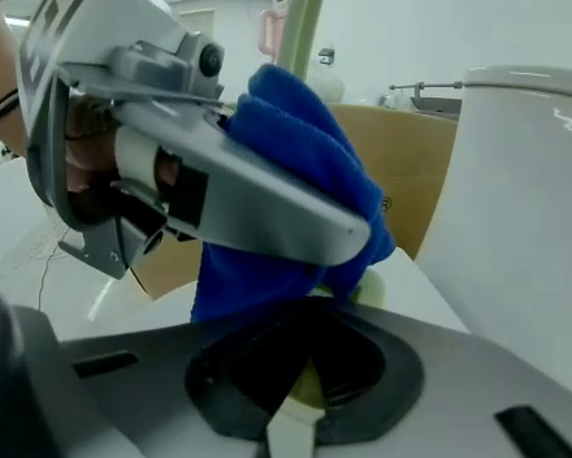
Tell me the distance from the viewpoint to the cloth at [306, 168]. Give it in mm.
The camera is 86mm from the cloth at [306, 168].
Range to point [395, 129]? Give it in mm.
Its depth is about 289mm.
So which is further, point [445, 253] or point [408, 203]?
Probably point [408, 203].
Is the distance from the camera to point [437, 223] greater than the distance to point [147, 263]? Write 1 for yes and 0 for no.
0
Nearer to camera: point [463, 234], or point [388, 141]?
Point [463, 234] is closer to the camera.
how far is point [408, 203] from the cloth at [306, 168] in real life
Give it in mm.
I get 398mm.
